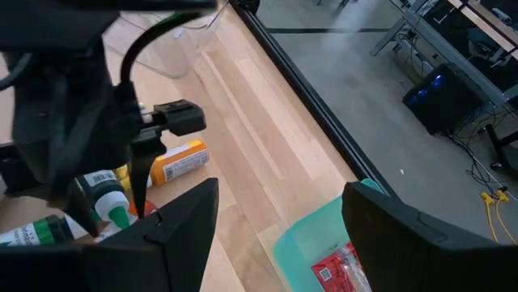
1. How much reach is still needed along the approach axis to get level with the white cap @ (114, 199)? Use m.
About 0.125 m
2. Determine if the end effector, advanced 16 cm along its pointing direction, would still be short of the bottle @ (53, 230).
No
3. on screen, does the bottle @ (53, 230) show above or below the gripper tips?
Below
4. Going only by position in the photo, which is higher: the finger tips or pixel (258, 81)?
Pixel (258, 81)
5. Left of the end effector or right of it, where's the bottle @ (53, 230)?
Left
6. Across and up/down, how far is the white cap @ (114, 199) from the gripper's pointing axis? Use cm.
15.2 cm to the left and 8.6 cm down
